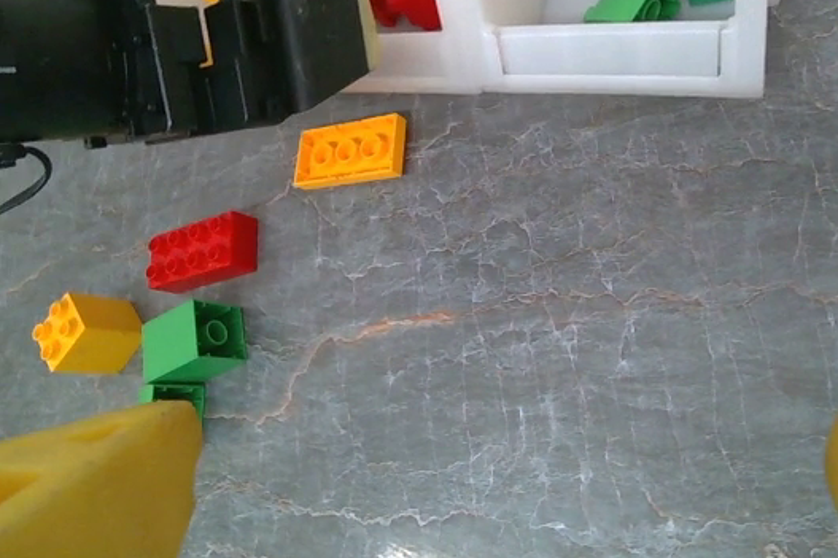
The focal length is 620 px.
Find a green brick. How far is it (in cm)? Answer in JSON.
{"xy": [194, 341], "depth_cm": 30.6}
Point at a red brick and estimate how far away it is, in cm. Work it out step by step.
Pixel: (204, 251)
Edges: (147, 270), (258, 236)
Apparent span = sqrt((258 - 147)^2 + (270 - 236)^2) = 116 px
Physical span ≈ 6.8 cm
Depth = focal length * physical span / apparent span = 620 * 6.8 / 116 = 36.3 cm
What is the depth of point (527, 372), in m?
0.263
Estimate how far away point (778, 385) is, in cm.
22.2
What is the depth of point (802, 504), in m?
0.209
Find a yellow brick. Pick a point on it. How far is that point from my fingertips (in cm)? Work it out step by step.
Where the fingertips would meet: pixel (516, 433), depth ≈ 9.3 cm
Yellow brick: pixel (89, 331), depth ≈ 33.8 cm
Forward = object depth - fingertip depth = 33.8 - 9.3 = 24.5 cm
Right of the fingertips ≈ -23.3 cm
Down from the fingertips ≈ 3.7 cm
Distance = sqrt(forward^2 + right^2 + down^2) = sqrt(24.5^2 + (-23.3)^2 + 3.7^2) = 34.0 cm
